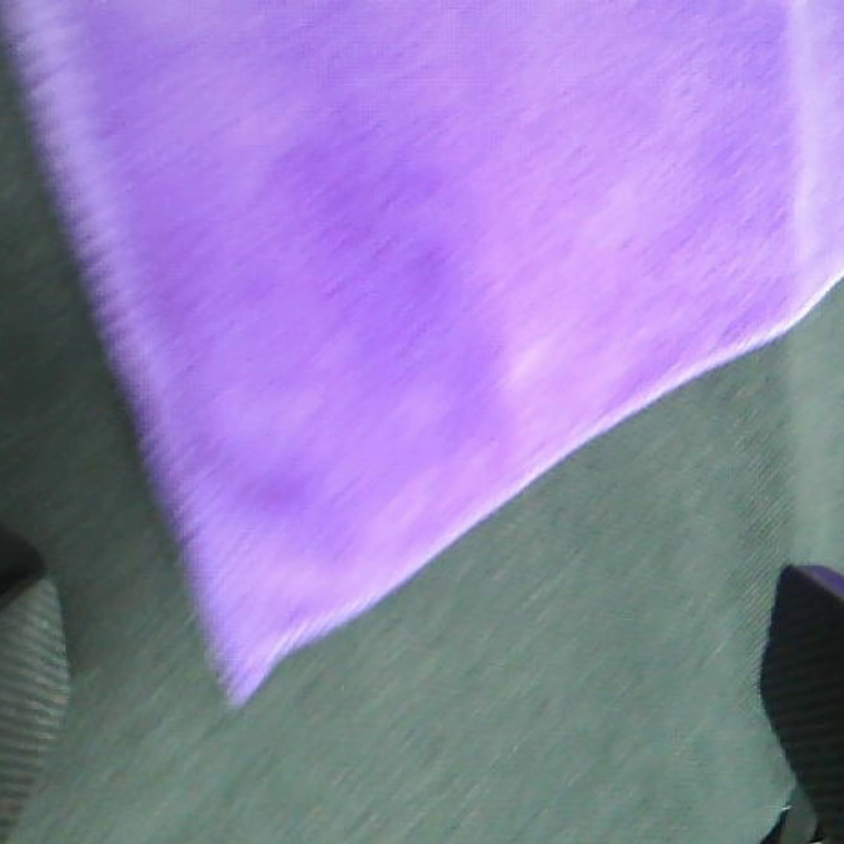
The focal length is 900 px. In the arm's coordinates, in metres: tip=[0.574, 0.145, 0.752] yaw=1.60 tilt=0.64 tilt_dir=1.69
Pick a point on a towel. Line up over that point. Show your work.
Towel: pixel (435, 273)
Spot straight below the gripper: (286, 539)
Gap right in the picture: about 0.030 m
Gap up in the picture: about 0.041 m
Picture right, in the arm's axes = (cos(yaw), sin(yaw)) = (cos(1.60), sin(1.60)) = (-0.029, 1.000)
Picture up, in the arm's axes = (-sin(yaw), cos(yaw)) = (-1.000, -0.029)
Move = gap right * picture right + gap up * picture up = 0.030 * (-0.029, 1.000) + 0.041 * (-1.000, -0.029) = (-0.042, 0.029) m
Target = tip + move = (0.574, 0.145) + (-0.042, 0.029) = (0.532, 0.174) m
Distance to move = sqrt((-0.042)^2 + 0.029^2) = 0.051 m
Lined up before the move (within 0.02 m)? 0.051 >= 0.02, so no
